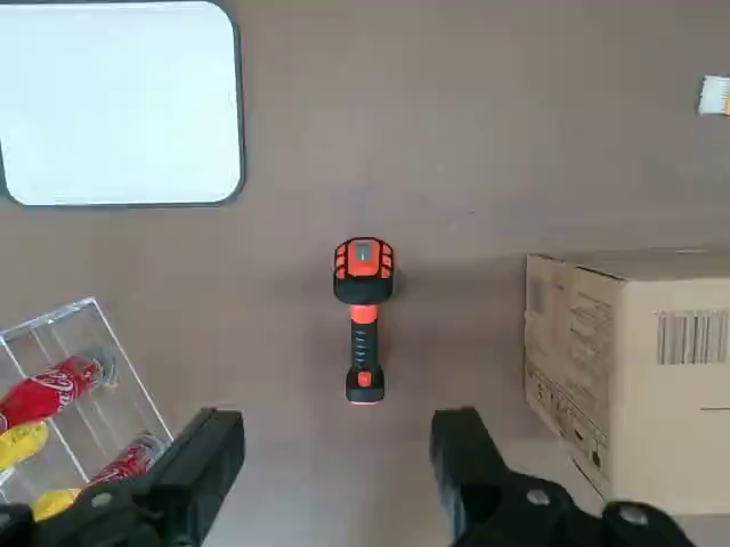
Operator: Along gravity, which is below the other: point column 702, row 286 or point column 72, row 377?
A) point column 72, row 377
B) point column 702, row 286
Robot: A
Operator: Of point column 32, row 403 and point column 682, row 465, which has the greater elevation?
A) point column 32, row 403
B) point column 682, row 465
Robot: B
